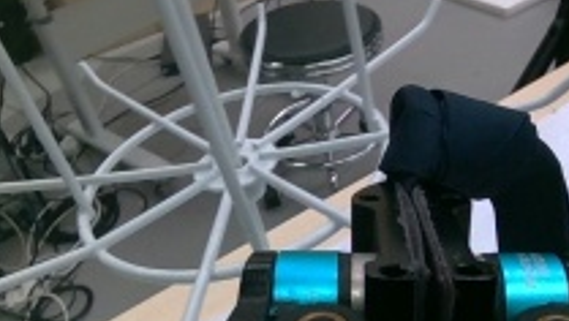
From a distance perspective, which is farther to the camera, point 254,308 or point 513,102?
point 513,102

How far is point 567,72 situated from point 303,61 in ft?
2.247

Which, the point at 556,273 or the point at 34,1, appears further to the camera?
the point at 34,1

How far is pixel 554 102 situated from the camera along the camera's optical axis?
55.3 centimetres

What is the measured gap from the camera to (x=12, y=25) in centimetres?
252.5

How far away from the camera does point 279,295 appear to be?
85mm

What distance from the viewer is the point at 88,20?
1.724 m

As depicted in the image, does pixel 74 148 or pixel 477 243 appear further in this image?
pixel 74 148

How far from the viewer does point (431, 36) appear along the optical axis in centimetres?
217.5

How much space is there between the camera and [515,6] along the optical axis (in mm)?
2159

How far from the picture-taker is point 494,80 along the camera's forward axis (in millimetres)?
1862

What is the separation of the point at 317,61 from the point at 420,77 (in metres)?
0.834

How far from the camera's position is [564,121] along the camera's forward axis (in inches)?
20.17

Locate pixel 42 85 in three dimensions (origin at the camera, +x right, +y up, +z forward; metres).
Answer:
(-0.909, 0.279, 2.377)

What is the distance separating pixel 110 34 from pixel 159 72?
0.575 meters

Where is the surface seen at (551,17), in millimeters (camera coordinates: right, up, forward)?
(981, 527, 2115)

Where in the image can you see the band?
(480, 150)

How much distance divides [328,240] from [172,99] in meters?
1.776
